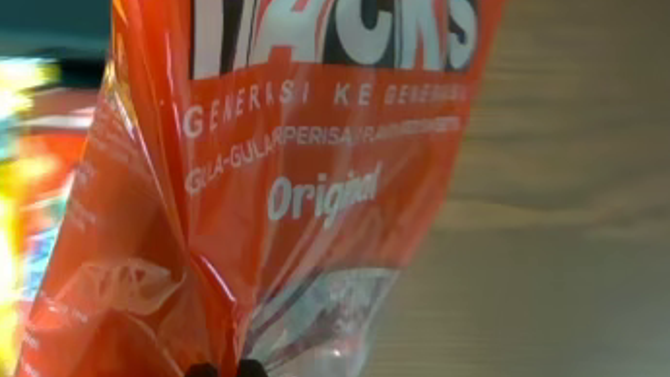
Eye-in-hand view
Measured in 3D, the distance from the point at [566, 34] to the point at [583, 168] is 3in.
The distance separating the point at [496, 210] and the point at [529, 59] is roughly 3in.
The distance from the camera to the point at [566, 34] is 13in.
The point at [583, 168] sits 14in from the camera.
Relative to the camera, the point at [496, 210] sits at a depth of 14in.
